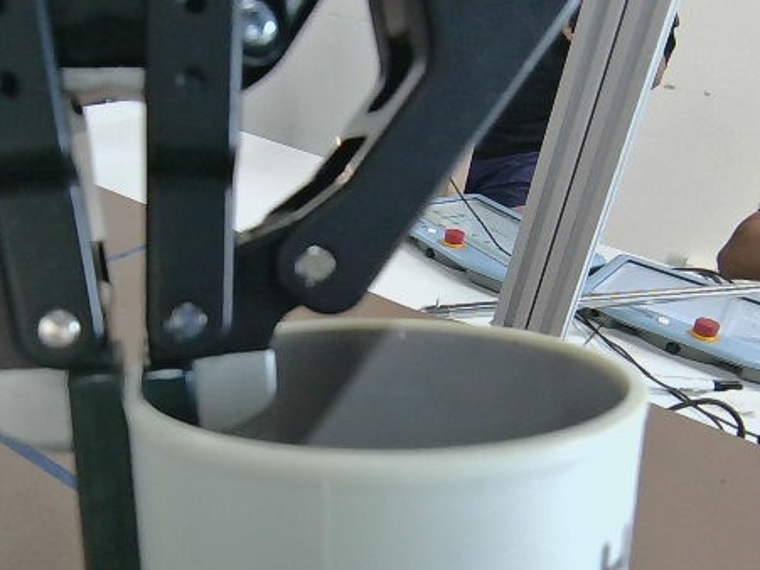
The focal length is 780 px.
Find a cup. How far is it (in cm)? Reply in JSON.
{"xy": [385, 567], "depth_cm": 9.0}
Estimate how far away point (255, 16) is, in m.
0.098
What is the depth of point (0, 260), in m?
0.101
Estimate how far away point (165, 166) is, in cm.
9.9
